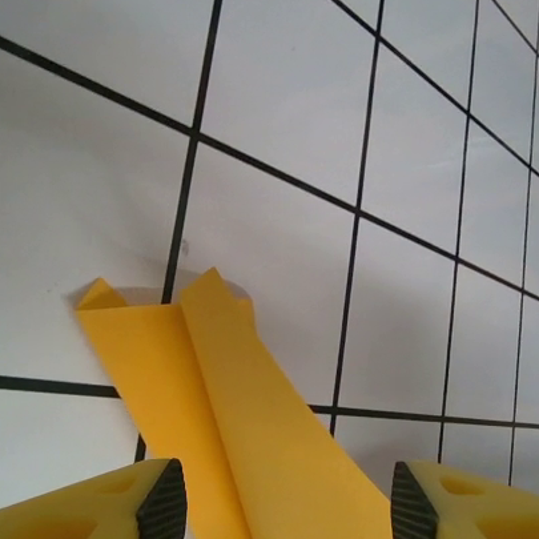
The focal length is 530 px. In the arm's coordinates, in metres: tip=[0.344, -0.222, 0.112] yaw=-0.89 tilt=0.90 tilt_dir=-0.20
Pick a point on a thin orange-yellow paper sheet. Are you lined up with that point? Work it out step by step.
Thin orange-yellow paper sheet: at (290, 525)
Going straight down, the gripper lands at: (62, 413)
Offset right in the image ≈ 0.064 m
Offset up in the image ≈ -0.040 m
Image right, in the arm's axes = (cos(yaw), sin(yaw)) = (cos(-0.89), sin(-0.89)) = (0.629, -0.777)
Image up, in the arm's axes = (-sin(yaw), cos(yaw)) = (0.777, 0.629)
Move = offset right · image right + offset up · image up = 0.064 · (0.629, -0.777) + (-0.040) · (0.777, 0.629) = (0.009, -0.075) m
New position = tip + move = (0.344, -0.222) + (0.009, -0.075) = (0.353, -0.297) m
Distance to move = √(0.009² + (-0.075)²) = 0.076 m
Lined up (within 0.02 m)? 0.076 ≥ 0.02, so no
